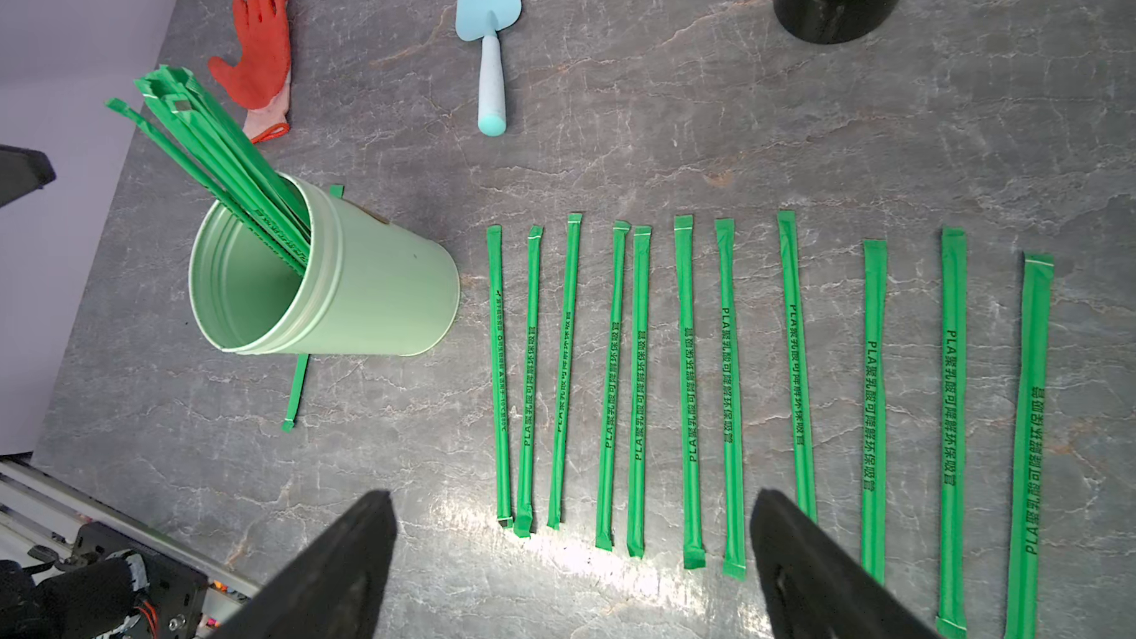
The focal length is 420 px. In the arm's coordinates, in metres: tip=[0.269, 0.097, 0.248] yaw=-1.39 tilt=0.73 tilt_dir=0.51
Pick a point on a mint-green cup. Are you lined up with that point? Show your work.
Mint-green cup: at (372, 299)
Spot straight below the gripper: (657, 424)
Gap right in the picture ≈ -0.188 m
Gap up in the picture ≈ 0.081 m
Picture right, in the arm's axes = (cos(yaw), sin(yaw)) = (cos(-1.39), sin(-1.39)) = (0.180, -0.984)
Picture up, in the arm's axes = (-sin(yaw), cos(yaw)) = (0.984, 0.180)
Move = gap right · picture right + gap up · picture up = -0.188 · (0.180, -0.984) + 0.081 · (0.984, 0.180) = (0.046, 0.200) m
New position = tip + move = (0.269, 0.097) + (0.046, 0.200) = (0.315, 0.297) m
Length of the move = √(0.046² + 0.200²) = 0.205 m
Lined up (within 0.02 m)? 0.205 ≥ 0.02, so no
